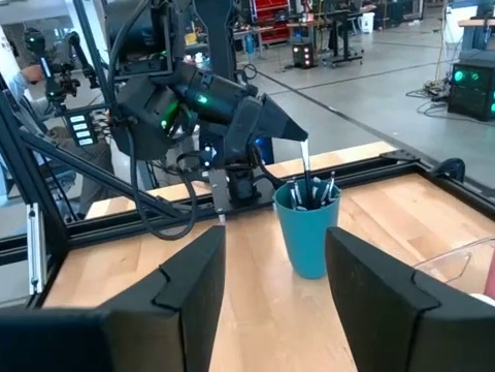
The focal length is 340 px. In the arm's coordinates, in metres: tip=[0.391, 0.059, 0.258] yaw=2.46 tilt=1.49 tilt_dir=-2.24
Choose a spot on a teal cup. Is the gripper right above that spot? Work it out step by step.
Teal cup: at (306, 227)
Where the gripper would land: below the picture
Error right in the picture ≈ 0.033 m
Error up in the picture ≈ 0.267 m
Picture right, in the arm's axes = (cos(yaw), sin(yaw)) = (cos(2.46), sin(2.46)) = (-0.777, 0.630)
Picture up, in the arm's axes = (-sin(yaw), cos(yaw)) = (-0.630, -0.777)
Move = error right × picture right + error up × picture up = 0.033 × (-0.777, 0.630) + 0.267 × (-0.630, -0.777) = (-0.194, -0.187) m
Goal = tip + move = (0.391, 0.059) + (-0.194, -0.187) = (0.197, -0.128) m
Length of the move = √((-0.194)² + (-0.187)²) = 0.269 m
Lined up (within 0.02 m)? 0.269 ≥ 0.02, so no
